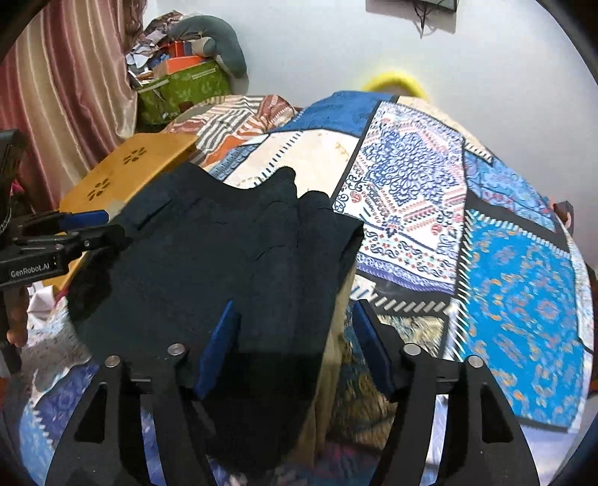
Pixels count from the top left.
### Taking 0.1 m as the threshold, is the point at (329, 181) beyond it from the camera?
yes

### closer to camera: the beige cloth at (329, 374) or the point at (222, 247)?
the beige cloth at (329, 374)

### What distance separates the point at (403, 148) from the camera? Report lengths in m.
0.296 m

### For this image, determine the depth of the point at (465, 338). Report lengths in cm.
13.2 cm

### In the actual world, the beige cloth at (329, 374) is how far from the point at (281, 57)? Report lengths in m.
1.464 m

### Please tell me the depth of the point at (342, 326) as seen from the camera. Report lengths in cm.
15.2 cm

